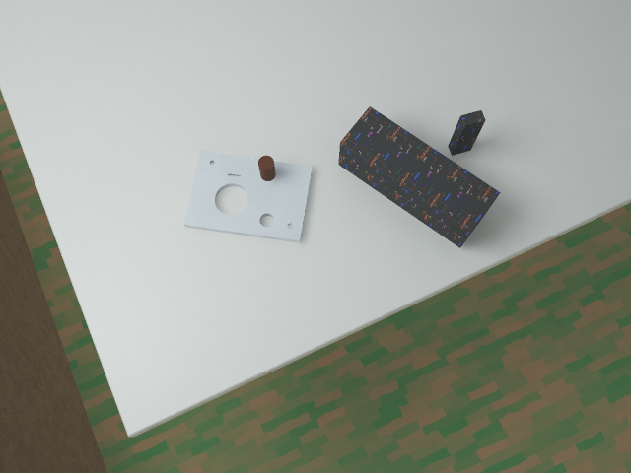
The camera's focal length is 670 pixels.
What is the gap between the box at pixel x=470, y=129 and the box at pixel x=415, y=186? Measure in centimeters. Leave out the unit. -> 4.5
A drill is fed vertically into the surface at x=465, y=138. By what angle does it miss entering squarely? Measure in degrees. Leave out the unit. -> 90
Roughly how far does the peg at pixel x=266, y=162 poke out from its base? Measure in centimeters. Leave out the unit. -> 4.3
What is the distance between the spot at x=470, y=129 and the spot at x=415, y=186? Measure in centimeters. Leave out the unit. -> 12.1
